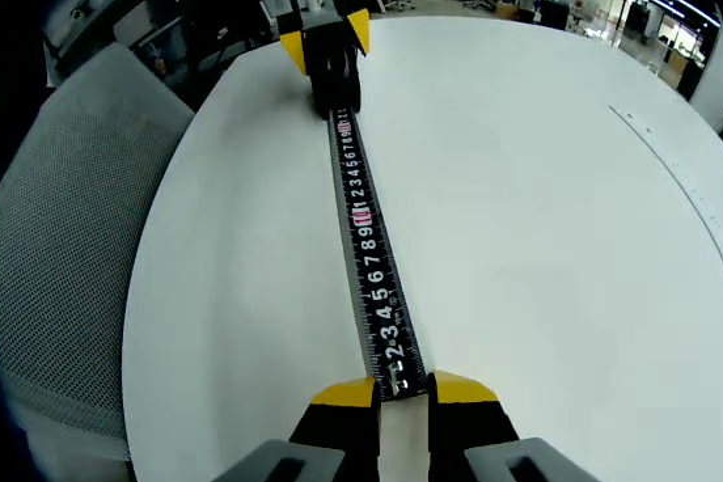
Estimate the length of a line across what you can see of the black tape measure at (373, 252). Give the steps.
Real span ≈ 2.4 cm
Opposite edges: (347, 260), (389, 248)
Apparent span = √((389 − 347)² + (260 − 248)²) = 44 px
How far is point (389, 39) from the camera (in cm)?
37.0
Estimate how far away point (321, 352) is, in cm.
13.4
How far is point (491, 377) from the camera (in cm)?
12.4
